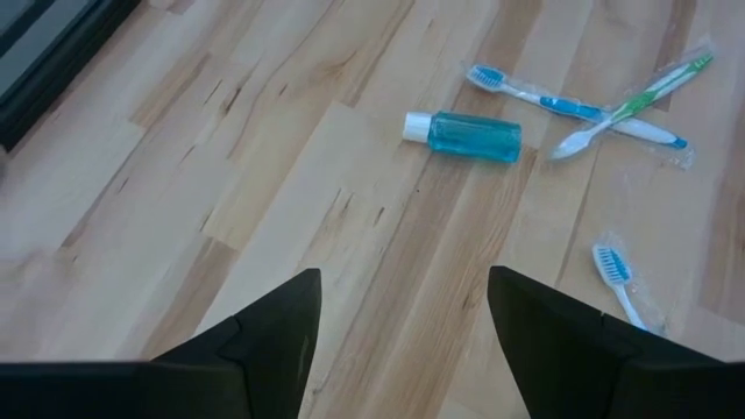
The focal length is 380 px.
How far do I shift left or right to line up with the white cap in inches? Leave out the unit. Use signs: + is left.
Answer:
-0.9
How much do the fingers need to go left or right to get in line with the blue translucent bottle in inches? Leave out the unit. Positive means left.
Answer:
-2.4
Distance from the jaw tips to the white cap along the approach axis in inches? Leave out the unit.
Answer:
8.1
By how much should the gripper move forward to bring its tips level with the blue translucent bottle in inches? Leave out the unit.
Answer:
7.8
